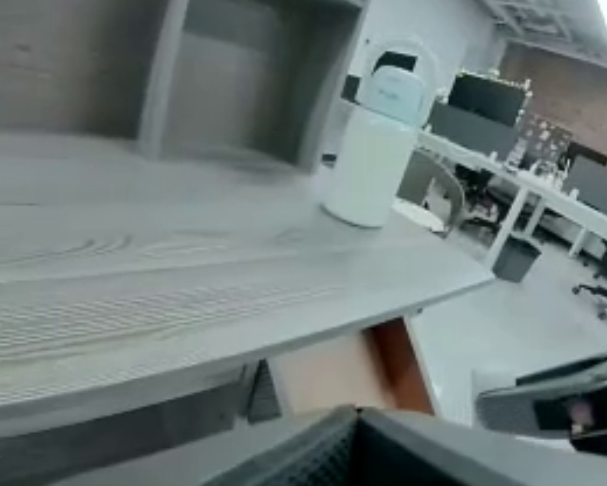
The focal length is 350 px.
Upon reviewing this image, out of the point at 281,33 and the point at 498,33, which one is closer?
the point at 281,33

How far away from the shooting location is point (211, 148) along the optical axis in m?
0.531

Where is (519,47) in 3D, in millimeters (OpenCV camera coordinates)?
(2862, -2670, 3852)

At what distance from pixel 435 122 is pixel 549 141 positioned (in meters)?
0.831

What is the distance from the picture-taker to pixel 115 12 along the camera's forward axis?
39.2 cm

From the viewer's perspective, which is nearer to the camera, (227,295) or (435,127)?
(227,295)

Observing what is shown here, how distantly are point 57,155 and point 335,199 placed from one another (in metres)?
0.316

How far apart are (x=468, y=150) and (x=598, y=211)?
940mm

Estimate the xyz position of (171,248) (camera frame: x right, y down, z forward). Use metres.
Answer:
(-0.097, 0.004, 0.255)

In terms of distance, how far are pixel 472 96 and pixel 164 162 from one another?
2.417m

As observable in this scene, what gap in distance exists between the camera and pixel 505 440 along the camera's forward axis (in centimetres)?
7.3

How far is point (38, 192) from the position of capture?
0.881 feet

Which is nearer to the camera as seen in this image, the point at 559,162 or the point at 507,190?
the point at 559,162

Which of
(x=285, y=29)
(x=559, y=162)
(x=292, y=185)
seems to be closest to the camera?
(x=292, y=185)

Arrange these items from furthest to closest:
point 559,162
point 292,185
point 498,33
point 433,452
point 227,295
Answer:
point 498,33 → point 559,162 → point 292,185 → point 227,295 → point 433,452

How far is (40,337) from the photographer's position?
15.2 centimetres

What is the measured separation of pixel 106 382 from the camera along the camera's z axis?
5.72 inches

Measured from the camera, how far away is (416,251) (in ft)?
1.257

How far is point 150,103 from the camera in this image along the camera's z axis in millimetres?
394

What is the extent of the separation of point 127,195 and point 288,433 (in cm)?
28.8

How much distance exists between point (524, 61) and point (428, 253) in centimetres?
505.9

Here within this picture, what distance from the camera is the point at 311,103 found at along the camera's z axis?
0.547 meters

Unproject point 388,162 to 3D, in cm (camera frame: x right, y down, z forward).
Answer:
(9.2, -8.8, 37.0)
